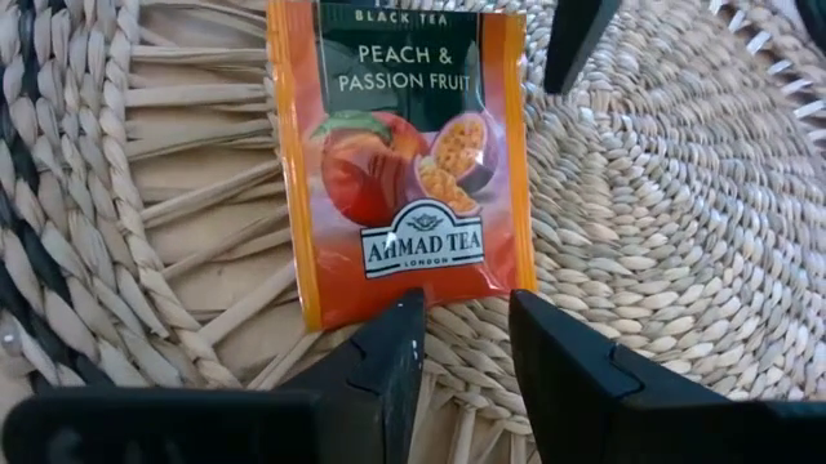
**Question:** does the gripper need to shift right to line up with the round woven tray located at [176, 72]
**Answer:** No.

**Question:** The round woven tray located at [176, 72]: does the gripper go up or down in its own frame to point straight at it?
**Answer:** Shift up.

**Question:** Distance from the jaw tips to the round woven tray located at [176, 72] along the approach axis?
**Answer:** 0.022 m along the approach axis.

